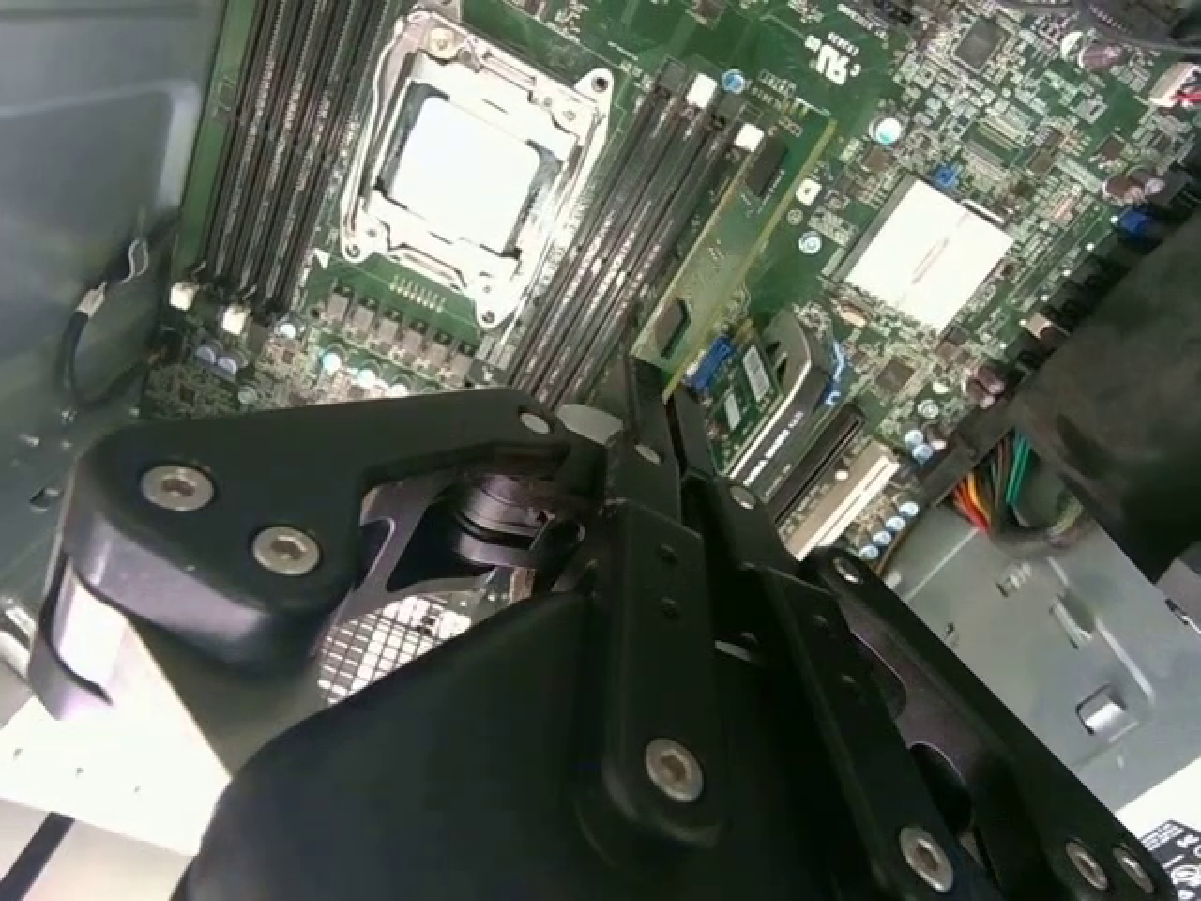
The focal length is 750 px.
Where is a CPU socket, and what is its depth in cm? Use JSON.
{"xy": [477, 151], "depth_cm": 25.4}
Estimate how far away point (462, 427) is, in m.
0.104
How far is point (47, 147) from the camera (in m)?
0.196
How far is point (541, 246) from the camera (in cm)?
27.5
